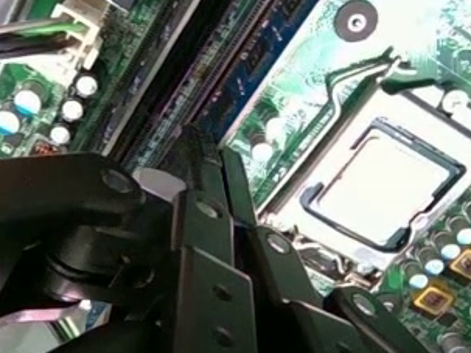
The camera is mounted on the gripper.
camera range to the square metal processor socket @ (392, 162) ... 0.189 metres
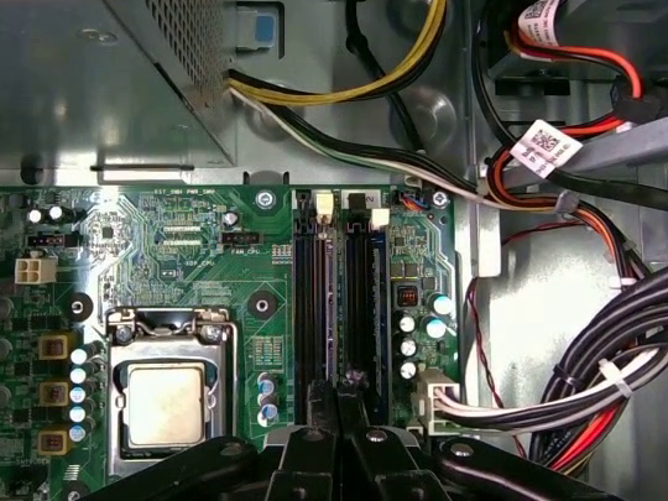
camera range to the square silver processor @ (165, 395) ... 0.194 metres
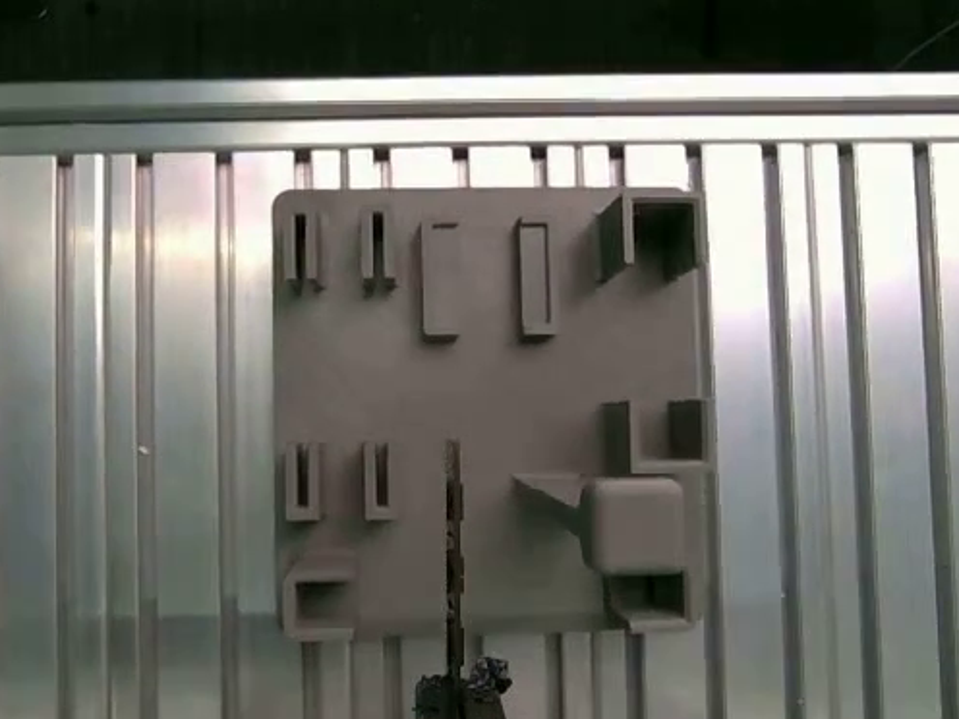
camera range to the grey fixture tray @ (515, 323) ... 0.373 metres
